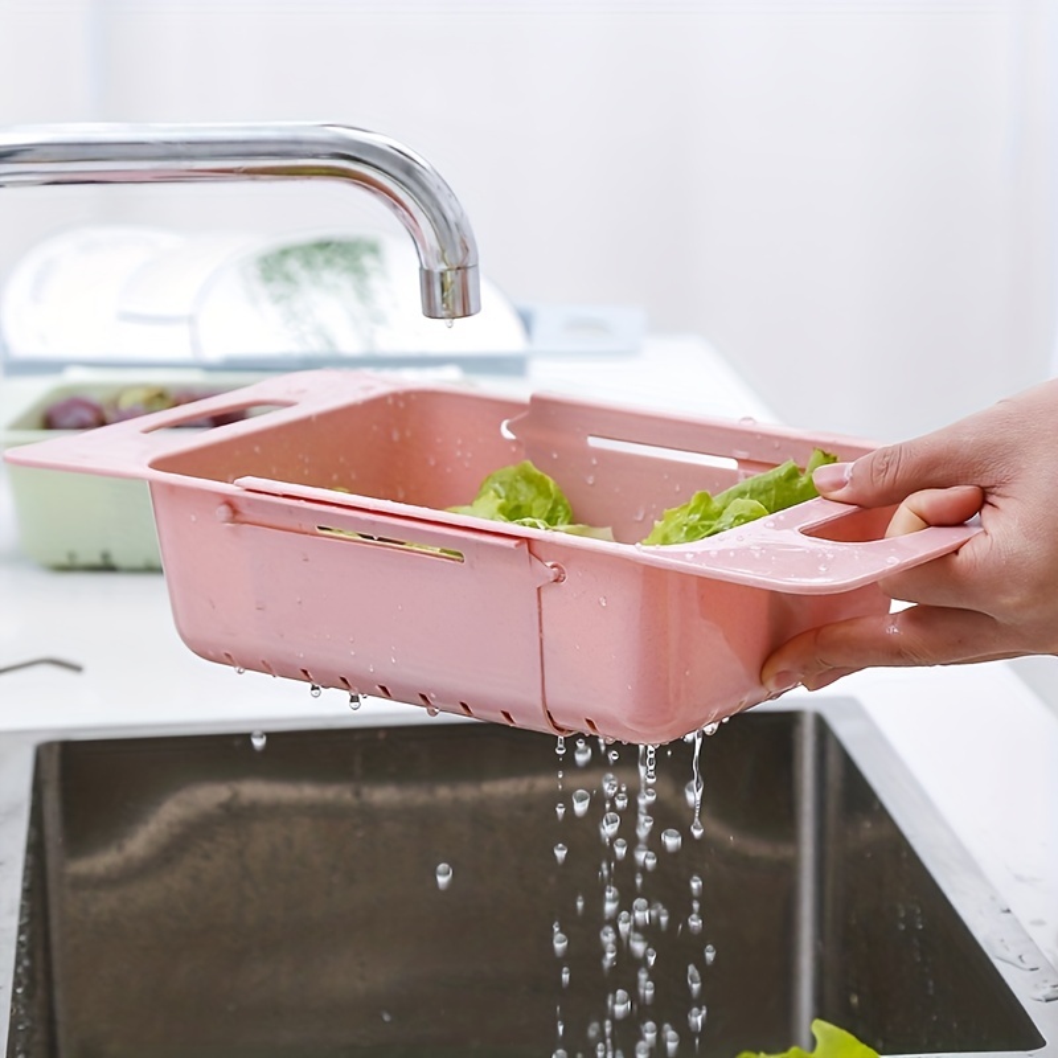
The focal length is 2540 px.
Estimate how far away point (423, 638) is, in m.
0.815
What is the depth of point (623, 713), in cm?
78.7
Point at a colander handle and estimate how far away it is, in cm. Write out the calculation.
Location: (812, 553)
Edge pixels: (643, 550), (979, 529)
Size in the image = sqrt((979 - 643)^2 + (550 - 529)^2) = 337 px
True size ≈ 9.9 cm
Distance from the camera = focal length * true size / size in the image = 2540 * 9.9 / 337 = 74.6 cm
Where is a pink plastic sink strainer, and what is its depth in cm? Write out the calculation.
Location: (475, 589)
Edge pixels: (5, 456), (951, 549)
Size in the image = sqrt((951 - 5)^2 + (549 - 456)^2) = 951 px
True size ≈ 31.0 cm
Distance from the camera = focal length * true size / size in the image = 2540 * 31.0 / 951 = 82.8 cm
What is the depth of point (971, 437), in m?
0.821
